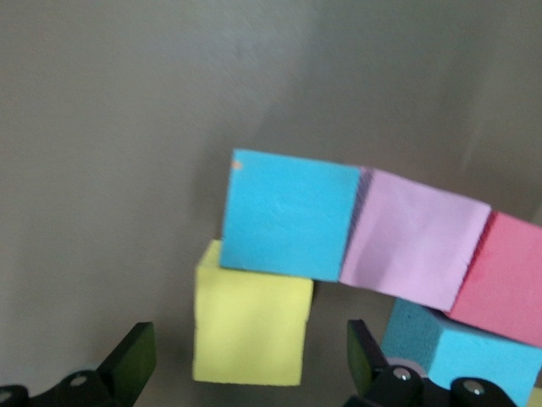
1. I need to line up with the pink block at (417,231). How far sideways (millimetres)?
81 mm right
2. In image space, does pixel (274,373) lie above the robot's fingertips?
no
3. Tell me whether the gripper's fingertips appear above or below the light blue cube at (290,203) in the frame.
below
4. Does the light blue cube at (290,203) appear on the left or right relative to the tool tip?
right
